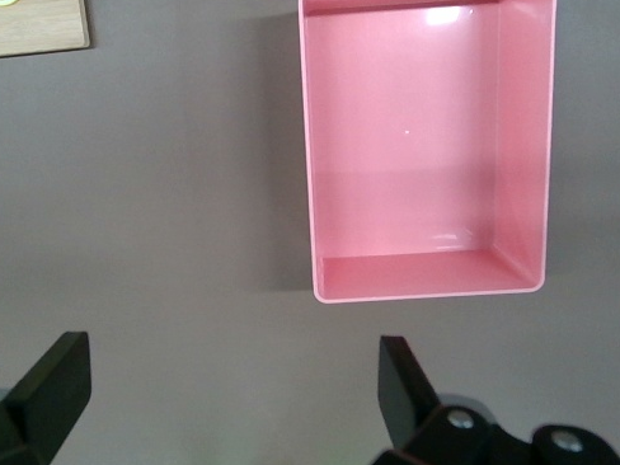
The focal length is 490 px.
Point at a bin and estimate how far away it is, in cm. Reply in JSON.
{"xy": [522, 126], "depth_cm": 53.0}
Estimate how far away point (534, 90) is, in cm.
50.2
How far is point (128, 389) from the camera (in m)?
0.661
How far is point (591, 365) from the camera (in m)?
0.640
